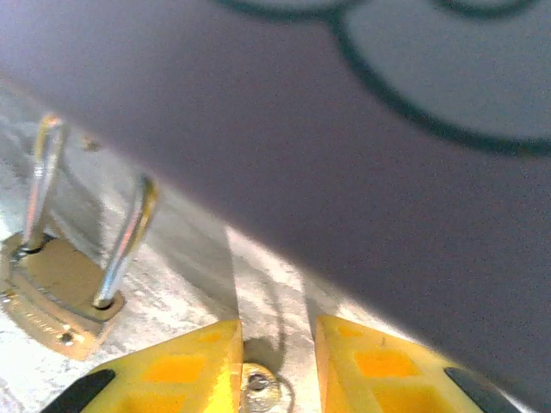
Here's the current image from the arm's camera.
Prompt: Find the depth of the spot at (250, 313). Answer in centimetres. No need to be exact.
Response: About 10 cm.

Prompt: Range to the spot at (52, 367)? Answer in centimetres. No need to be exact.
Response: About 10 cm.

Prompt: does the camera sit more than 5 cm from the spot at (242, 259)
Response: Yep.

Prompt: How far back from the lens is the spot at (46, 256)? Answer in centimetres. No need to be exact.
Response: About 8 cm.

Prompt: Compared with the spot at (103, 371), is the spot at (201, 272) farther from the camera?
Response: Yep.

